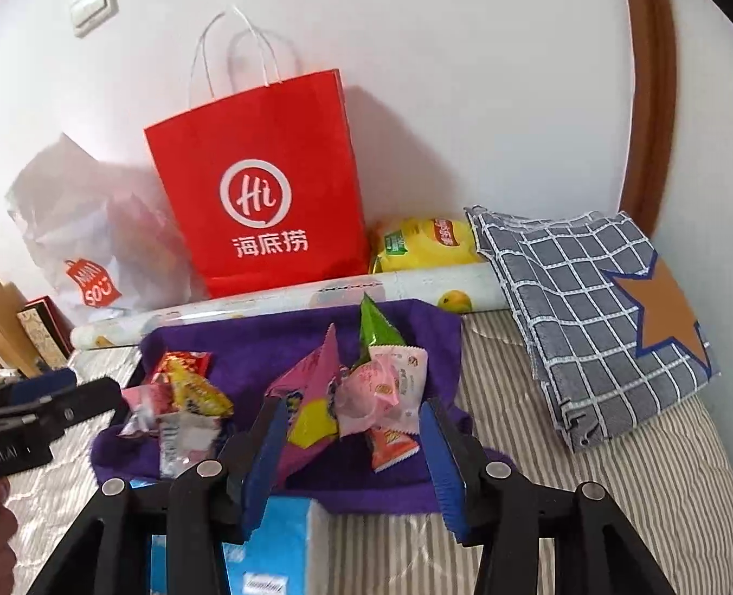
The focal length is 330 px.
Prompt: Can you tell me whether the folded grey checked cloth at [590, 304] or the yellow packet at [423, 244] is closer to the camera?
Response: the folded grey checked cloth

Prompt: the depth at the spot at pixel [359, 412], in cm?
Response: Approximately 22.9 centimetres.

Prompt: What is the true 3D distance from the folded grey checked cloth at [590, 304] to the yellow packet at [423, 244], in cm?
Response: Looks like 22.1 centimetres.

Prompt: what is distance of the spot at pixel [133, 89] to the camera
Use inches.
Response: 12.6 inches from the camera.

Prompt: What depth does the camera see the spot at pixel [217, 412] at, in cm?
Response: It's 24.0 centimetres away.

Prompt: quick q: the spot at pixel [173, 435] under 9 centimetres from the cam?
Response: No.

